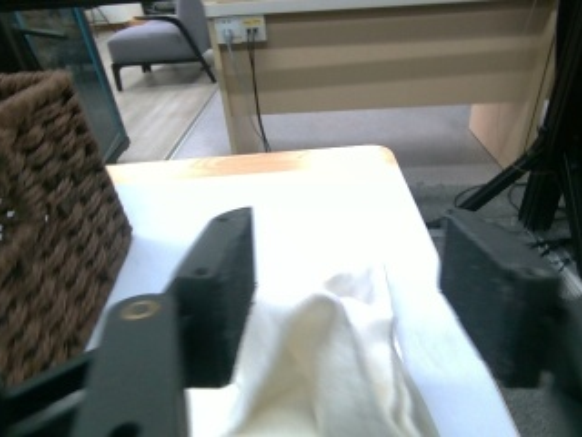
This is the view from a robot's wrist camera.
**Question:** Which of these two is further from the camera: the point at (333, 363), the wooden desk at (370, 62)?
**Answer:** wooden desk

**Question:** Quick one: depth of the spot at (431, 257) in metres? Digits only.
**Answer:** 0.25

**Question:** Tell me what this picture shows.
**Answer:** A black two-fingered gripper is over a pale, crumpled cloth item on a white table, with a brown woven object to the left and office-like furniture behind.

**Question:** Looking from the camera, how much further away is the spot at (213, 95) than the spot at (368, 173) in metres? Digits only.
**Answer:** 2.56

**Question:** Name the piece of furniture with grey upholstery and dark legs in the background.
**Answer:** An armchair

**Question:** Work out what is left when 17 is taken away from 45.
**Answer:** Taking 17 away from 45 leaves 28.

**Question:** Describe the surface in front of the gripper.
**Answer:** It is a white tabletop with a light wood edge at the far side.

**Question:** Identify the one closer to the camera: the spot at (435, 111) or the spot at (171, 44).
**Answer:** spot at (435, 111)

